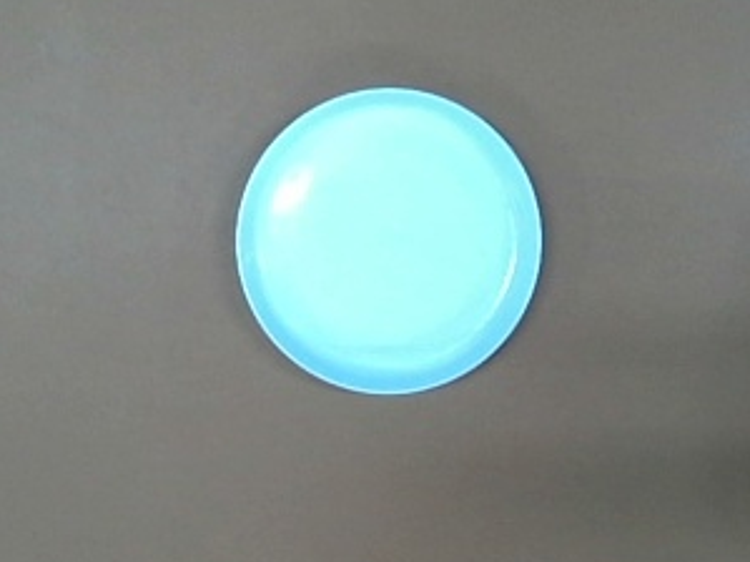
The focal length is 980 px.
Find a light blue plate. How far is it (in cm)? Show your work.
Position in the image: (390, 227)
Opposite edges: (237, 240), (540, 240)
Size in pixels = 540 - 237 = 303 px
Physical size ≈ 18.6 cm
Depth = focal length * physical size / size in pixels = 980 * 18.6 / 303 = 60.2 cm
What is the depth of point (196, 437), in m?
0.622
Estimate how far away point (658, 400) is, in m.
0.614
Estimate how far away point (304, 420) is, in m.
0.620
